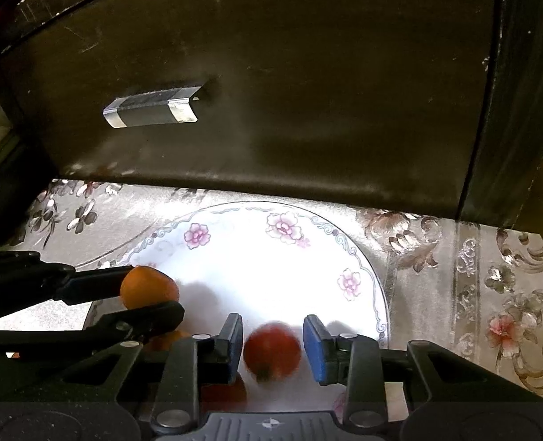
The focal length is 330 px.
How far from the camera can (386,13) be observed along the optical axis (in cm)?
13.5

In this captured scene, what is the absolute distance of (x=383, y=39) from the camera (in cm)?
14.7

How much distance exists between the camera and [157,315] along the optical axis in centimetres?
15.8

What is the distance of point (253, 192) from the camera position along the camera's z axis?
27.0cm

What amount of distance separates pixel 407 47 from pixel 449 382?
15.5cm

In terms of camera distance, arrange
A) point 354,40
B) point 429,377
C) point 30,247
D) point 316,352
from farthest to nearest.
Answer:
point 30,247, point 354,40, point 316,352, point 429,377

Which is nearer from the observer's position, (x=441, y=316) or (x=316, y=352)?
(x=316, y=352)

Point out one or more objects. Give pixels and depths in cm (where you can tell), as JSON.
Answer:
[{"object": "tangerine", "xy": [148, 285], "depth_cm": 16.9}, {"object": "plate", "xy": [284, 225], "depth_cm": 21.1}, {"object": "blurred red fruit", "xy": [273, 351]}, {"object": "floral cloth", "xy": [470, 263], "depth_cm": 18.7}]

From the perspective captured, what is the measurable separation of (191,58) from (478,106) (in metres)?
0.178

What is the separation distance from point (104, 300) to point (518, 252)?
28.4cm

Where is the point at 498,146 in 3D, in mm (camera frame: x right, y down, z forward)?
(135, -47, 159)

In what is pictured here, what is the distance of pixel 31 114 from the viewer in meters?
0.294

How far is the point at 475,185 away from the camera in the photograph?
7.29 inches

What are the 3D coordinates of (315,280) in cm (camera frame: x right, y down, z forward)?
(2.6, 3.5, 19.2)

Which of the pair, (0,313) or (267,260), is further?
(267,260)

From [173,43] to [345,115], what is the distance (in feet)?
0.396

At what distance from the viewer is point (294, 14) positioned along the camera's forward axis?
15.3 cm

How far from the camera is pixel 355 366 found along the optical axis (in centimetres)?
7.7
